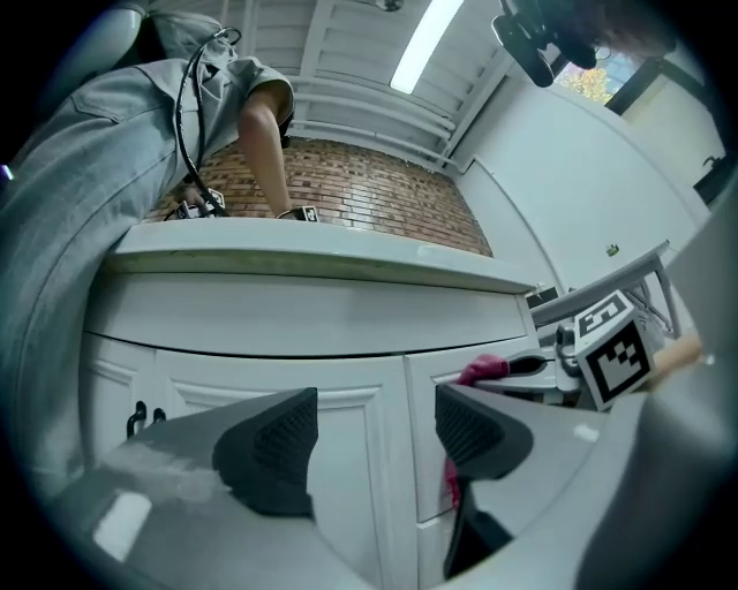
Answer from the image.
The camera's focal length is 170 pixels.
> I want to know how far the point at column 383, row 303 is from the point at column 423, row 418. [mm] A rough figure will do.
146
> The point at column 419, row 398 or the point at column 446, row 175: which one is nearer the camera?
point at column 419, row 398
> Between the point at column 411, row 446 and the point at column 224, row 372, which is at greater depth?
point at column 411, row 446
> How far is the point at column 383, row 303 from me, looking through this camera? [mm] A rough figure will do.
216
> which is deeper the point at column 423, row 418 or the point at column 332, row 445
point at column 423, row 418
